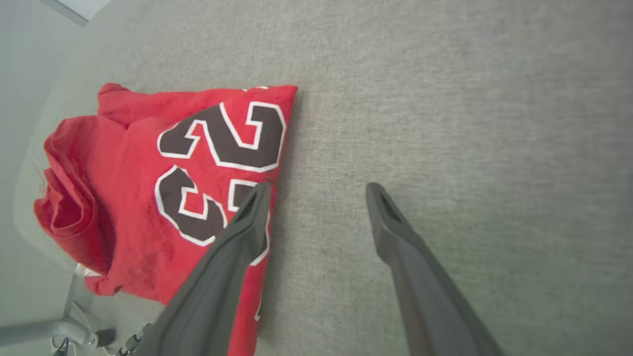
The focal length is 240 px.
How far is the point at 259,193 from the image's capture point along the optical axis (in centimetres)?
9.8

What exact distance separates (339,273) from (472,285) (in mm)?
61

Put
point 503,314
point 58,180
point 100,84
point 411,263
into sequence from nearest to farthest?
point 411,263 < point 503,314 < point 58,180 < point 100,84

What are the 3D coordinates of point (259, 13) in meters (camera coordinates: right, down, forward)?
(-0.046, -0.132, 0.195)

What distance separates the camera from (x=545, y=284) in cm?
9.3

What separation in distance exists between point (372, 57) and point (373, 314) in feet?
0.457

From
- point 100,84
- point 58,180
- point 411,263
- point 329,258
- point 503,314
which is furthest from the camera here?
point 100,84

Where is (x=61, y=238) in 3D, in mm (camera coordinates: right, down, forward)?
(-179, 45, 161)

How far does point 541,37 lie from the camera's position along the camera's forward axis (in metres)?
0.108

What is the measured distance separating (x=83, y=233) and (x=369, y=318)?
19.8 centimetres

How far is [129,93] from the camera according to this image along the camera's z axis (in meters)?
0.214

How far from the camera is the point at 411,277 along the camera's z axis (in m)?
0.069

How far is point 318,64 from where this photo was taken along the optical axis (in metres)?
0.155

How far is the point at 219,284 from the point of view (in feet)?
0.212

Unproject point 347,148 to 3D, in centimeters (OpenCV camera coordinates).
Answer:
(1.8, -1.5, 13.6)

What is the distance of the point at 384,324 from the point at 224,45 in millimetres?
230

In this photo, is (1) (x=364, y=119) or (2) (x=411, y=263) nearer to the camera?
(2) (x=411, y=263)

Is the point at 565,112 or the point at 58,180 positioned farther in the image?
the point at 58,180

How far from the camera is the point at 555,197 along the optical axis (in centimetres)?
9.6

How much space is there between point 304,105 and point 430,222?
0.099 m

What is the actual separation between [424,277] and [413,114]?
85mm

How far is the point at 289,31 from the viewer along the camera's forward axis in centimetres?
17.4

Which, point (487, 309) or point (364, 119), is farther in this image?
point (364, 119)
